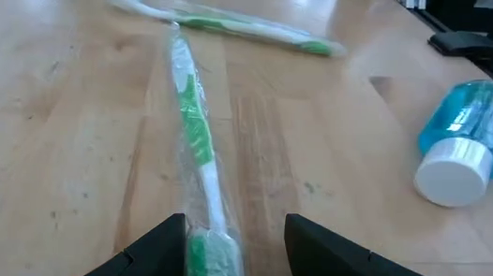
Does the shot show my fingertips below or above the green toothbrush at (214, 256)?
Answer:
above
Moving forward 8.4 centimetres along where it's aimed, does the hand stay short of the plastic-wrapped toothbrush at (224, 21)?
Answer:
yes
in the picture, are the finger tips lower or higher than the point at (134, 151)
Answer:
lower
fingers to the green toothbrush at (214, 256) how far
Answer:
approx. 2.0 centimetres
